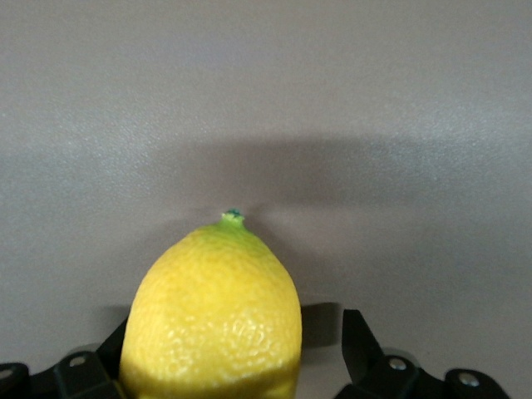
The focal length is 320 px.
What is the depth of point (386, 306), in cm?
15.2
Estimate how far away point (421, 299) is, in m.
0.15
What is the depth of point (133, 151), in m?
0.14
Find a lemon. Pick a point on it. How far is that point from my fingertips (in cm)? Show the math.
Where the fingertips would meet: at (248, 324), depth: about 16.4 cm
Lemon: at (213, 330), depth: about 9.2 cm
Forward = object depth - fingertip depth = 9.2 - 16.4 = -7.2 cm
Right of the fingertips: about -0.6 cm
Down from the fingertips: about -2.6 cm
Straight-line distance = sqrt(forward^2 + right^2 + down^2) = sqrt((-7.2)^2 + (-0.6)^2 + (-2.6)^2) = 7.7 cm
